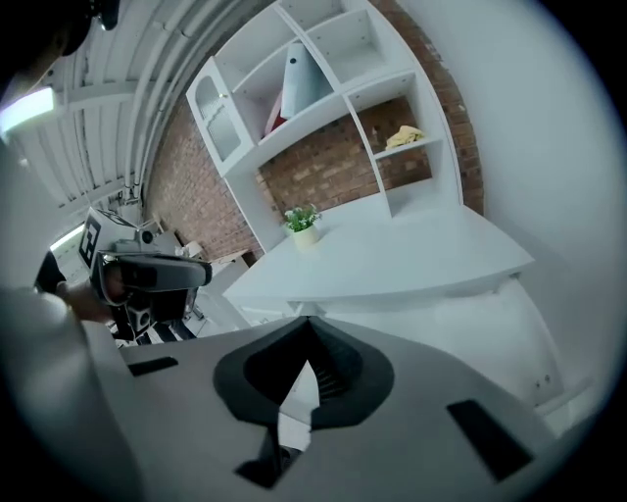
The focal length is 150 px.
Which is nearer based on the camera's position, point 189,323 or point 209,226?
point 209,226

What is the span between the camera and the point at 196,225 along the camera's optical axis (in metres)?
1.65

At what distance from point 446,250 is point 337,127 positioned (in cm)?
78.4

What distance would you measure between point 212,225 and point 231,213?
1.413ft

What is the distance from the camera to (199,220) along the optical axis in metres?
1.56

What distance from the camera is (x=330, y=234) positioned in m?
0.70

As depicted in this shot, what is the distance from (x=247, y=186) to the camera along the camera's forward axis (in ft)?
2.77

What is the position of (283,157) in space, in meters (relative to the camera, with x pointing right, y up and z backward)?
(-0.175, 0.571, -0.863)

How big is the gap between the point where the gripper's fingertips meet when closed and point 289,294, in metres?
0.34

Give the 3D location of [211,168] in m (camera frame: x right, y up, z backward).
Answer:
(-0.918, 0.715, -1.117)

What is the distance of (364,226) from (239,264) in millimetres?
1166

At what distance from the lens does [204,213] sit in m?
1.46

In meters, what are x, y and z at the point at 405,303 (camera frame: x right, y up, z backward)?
(0.241, -0.148, -0.325)

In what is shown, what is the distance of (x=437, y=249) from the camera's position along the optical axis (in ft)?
0.99

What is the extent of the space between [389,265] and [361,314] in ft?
0.57

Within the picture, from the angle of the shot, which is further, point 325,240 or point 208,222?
point 208,222

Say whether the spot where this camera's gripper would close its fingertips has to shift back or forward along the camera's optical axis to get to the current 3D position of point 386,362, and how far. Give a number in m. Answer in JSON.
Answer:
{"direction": "back", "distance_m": 0.058}

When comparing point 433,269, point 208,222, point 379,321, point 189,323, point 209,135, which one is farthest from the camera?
point 189,323

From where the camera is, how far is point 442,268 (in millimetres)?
254

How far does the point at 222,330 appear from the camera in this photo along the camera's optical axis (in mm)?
1558

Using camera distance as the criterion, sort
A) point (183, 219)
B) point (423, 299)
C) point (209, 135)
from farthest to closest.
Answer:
point (183, 219), point (209, 135), point (423, 299)

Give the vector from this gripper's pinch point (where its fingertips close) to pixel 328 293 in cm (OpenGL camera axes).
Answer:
(5.2, -6.8, -25.3)

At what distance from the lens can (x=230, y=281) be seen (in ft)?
3.90

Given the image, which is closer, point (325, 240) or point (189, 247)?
point (325, 240)

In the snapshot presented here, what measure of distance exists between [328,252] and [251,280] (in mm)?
372

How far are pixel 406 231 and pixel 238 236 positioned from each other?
4.737ft

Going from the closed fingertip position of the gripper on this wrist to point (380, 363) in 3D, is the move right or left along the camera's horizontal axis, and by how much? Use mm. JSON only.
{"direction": "right", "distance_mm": 36}
